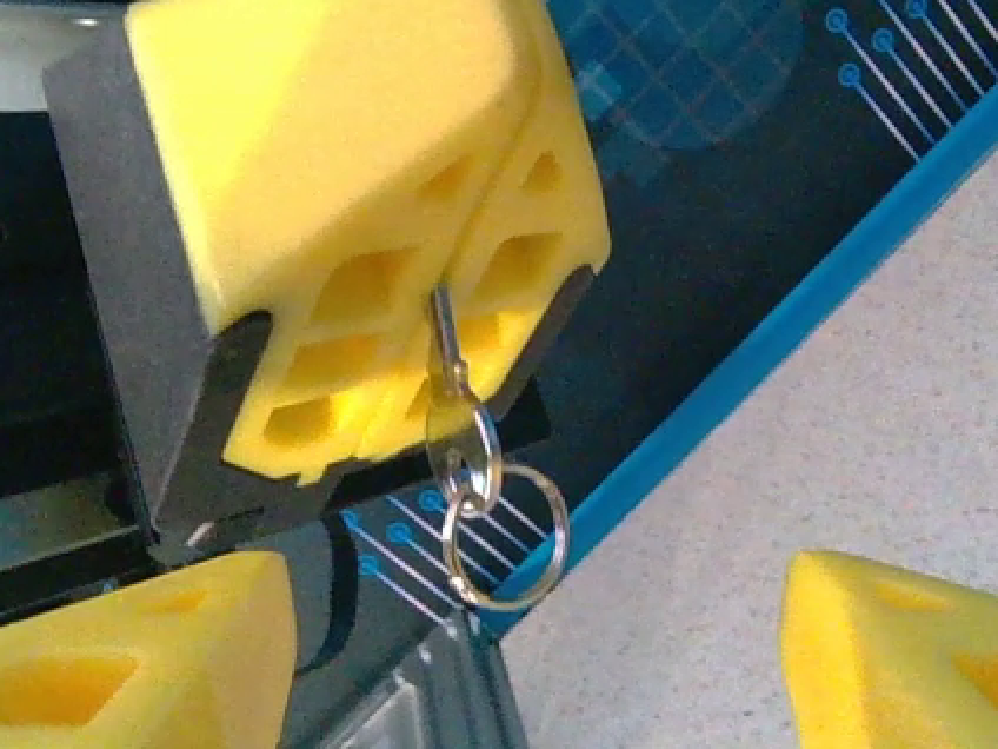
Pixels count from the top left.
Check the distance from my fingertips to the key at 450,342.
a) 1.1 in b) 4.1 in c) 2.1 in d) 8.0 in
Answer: a) 1.1 in
